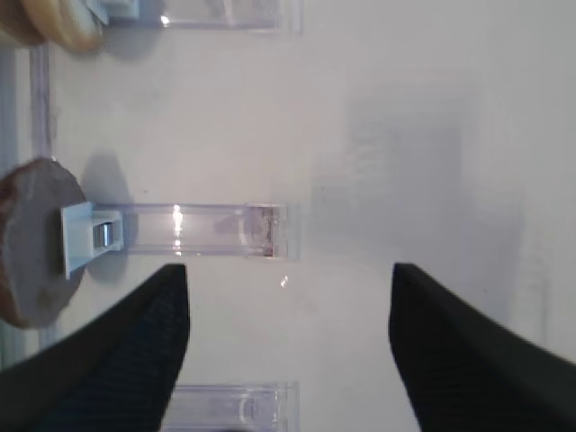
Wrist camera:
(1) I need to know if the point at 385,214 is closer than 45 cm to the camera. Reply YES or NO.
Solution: YES.
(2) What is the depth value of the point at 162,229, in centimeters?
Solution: About 30.1 cm.
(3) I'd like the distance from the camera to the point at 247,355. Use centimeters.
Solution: About 31.0 cm.
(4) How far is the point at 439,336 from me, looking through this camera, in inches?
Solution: About 3.5 in.
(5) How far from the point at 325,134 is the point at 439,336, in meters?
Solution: About 0.221 m.
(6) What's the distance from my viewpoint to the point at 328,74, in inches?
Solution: About 11.5 in.
